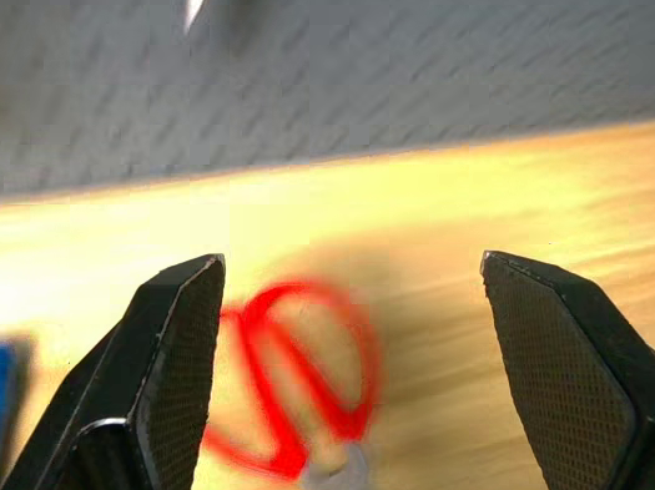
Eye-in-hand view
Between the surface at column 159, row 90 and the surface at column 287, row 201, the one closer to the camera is the surface at column 159, row 90.
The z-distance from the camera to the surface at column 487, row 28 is 9.9 inches.
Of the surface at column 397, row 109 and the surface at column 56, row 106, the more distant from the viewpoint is the surface at column 397, row 109.
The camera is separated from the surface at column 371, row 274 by 9.9 inches.
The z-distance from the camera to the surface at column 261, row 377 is 8.5 inches.
